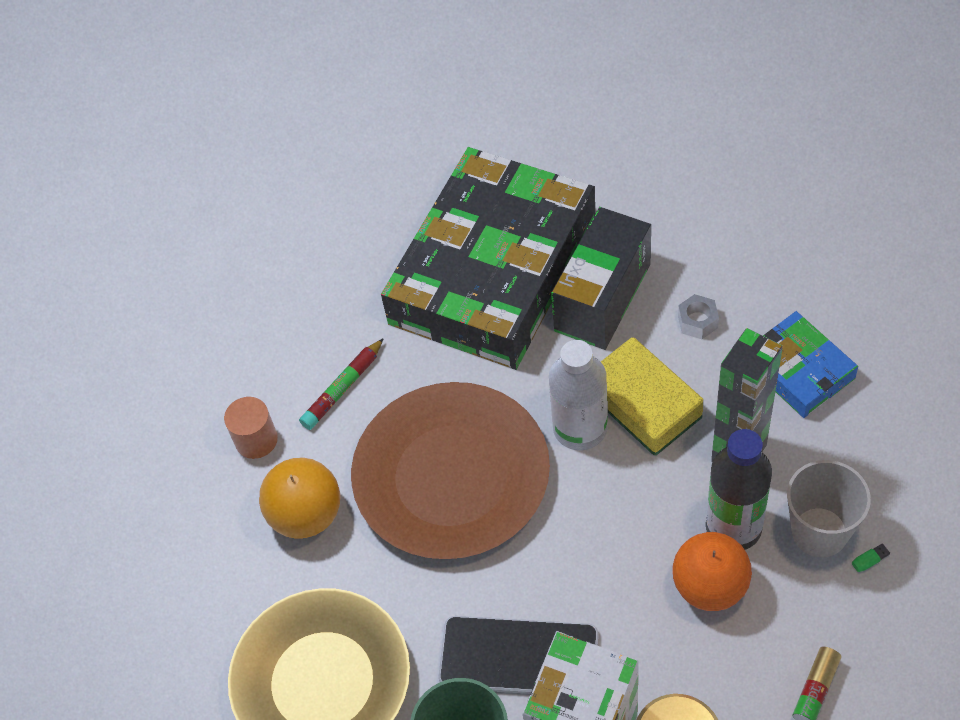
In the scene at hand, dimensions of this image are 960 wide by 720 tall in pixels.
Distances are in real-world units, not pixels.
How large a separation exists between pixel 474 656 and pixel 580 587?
123 mm

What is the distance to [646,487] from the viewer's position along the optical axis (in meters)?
1.499

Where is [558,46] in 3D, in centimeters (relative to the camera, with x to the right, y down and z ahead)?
(9.4, -37.7, 182.1)

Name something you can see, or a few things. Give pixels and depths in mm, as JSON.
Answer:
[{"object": "cylinder", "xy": [251, 427], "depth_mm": 1515}, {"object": "box", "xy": [601, 277], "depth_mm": 1547}]

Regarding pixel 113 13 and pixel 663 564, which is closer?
pixel 663 564

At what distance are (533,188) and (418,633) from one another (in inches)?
19.67

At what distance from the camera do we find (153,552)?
59.29 inches

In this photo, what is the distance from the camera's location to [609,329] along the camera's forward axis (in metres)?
1.571

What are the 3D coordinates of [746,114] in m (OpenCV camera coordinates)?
(0.306, -0.282, 1.741)

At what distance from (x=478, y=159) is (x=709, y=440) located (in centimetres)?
40.5

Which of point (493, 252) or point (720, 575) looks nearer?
point (720, 575)

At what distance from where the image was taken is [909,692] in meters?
1.369

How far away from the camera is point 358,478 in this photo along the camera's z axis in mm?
1511

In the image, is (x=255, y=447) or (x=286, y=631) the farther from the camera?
(x=255, y=447)

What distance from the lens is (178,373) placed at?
1617 mm

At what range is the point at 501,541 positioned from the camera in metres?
1.459

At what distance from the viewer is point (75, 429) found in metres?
1.590

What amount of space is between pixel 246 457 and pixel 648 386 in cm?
41.7
